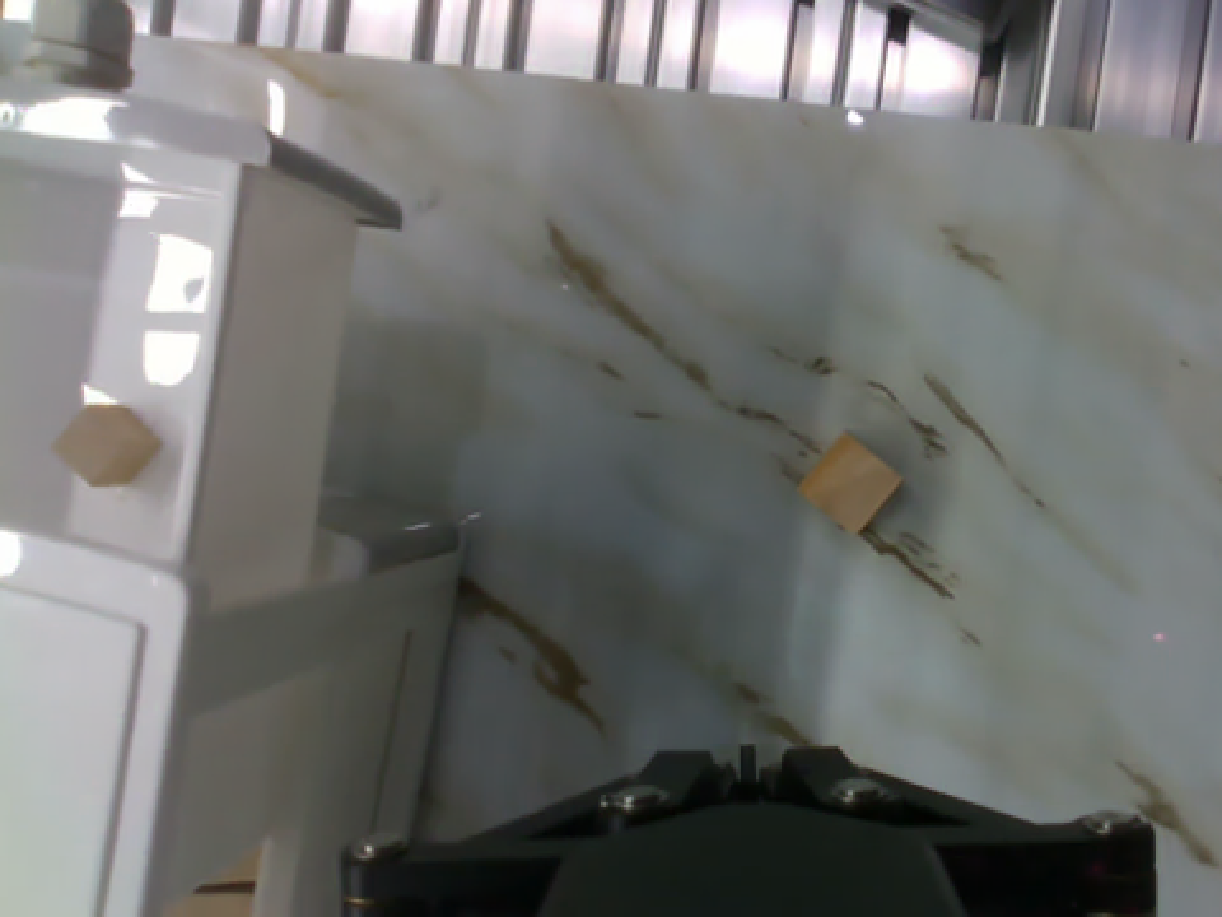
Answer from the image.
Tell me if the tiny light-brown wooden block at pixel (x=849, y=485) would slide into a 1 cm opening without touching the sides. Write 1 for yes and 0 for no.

0

